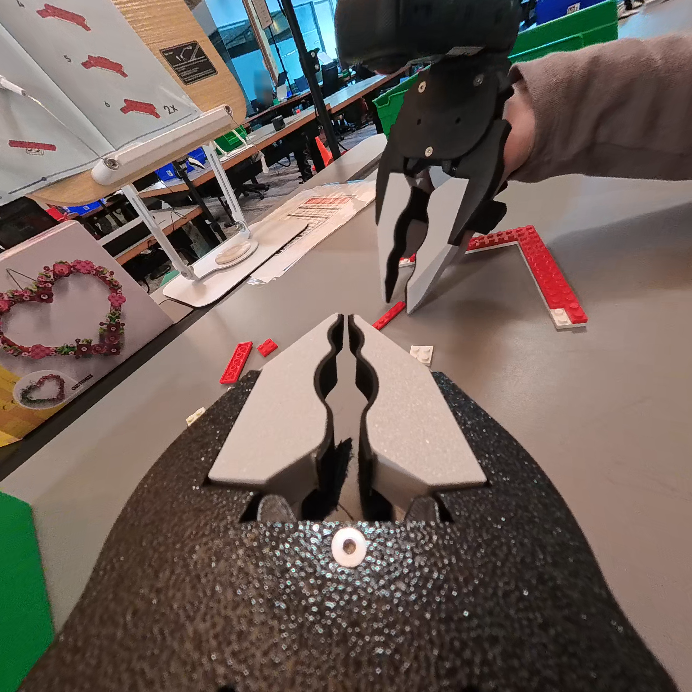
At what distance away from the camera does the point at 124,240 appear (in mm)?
1340

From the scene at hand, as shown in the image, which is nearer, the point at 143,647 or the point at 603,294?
the point at 143,647

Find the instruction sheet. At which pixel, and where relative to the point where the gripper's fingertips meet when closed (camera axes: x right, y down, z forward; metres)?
(74, 93), offset (-0.270, -0.236, 0.137)

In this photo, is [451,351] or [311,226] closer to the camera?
[451,351]

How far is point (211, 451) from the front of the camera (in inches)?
2.75

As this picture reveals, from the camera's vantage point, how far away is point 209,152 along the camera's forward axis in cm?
43.0

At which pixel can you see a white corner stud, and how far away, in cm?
[561,316], 19.2 cm

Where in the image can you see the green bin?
(561, 30)

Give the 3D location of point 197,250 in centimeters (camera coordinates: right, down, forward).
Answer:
(-103.3, -66.3, 201.8)

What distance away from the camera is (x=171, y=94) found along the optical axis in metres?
0.354

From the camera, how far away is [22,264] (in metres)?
0.270

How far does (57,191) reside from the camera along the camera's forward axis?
0.278 metres

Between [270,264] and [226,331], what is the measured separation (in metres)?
0.137

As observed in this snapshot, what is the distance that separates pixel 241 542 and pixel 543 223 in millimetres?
340

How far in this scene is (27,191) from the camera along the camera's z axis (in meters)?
0.261

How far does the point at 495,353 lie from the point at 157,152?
0.409 meters

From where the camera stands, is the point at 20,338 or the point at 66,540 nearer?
the point at 66,540

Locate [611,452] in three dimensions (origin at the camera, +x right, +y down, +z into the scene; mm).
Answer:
(126, 50, 137)

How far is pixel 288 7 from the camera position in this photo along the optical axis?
560mm

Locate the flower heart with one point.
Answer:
(60,310)

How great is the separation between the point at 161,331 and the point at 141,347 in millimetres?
29
